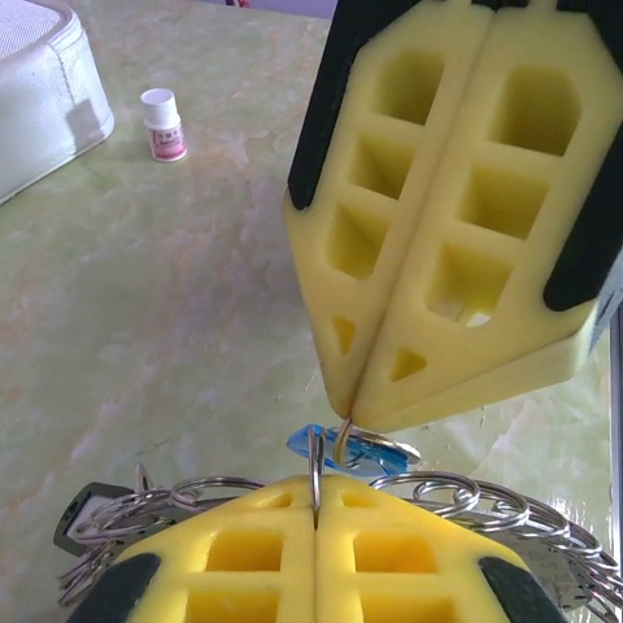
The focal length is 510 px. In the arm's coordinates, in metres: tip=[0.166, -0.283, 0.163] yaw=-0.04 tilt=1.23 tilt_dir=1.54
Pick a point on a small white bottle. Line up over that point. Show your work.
Small white bottle: pixel (161, 120)
Spot straight below the gripper: (316, 470)
Offset right in the image ≈ -0.124 m
Offset up in the image ≈ 0.328 m
Image right, in the arm's axes = (cos(yaw), sin(yaw)) = (cos(-0.04), sin(-0.04)) = (0.999, -0.040)
Image up, in the arm's axes = (-sin(yaw), cos(yaw)) = (0.040, 0.999)
Move = offset right × image right + offset up × image up = -0.124 × (0.999, -0.040) + 0.328 × (0.040, 0.999) = (-0.111, 0.333) m
New position = tip + move = (0.166, -0.283) + (-0.111, 0.333) = (0.055, 0.050) m
Distance to move = √((-0.111)² + 0.333²) = 0.351 m
Already lined up (within 0.02 m)? 0.351 ≥ 0.02, so no
